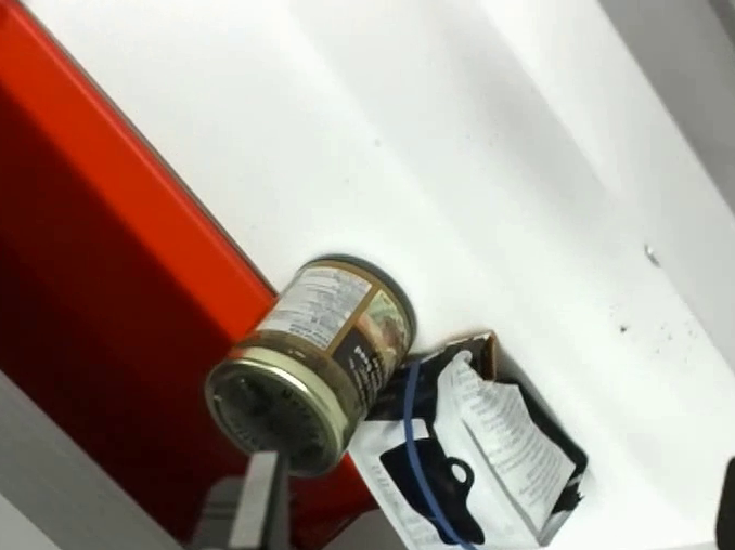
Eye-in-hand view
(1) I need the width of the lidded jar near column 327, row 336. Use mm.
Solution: 65 millimeters.
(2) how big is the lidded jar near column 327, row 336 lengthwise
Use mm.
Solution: 111 millimeters.
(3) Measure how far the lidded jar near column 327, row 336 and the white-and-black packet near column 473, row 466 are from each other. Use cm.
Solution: 9.3 centimeters.
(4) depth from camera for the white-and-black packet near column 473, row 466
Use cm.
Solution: 37.7 centimeters.
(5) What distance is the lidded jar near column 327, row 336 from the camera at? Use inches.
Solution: 14.3 inches.
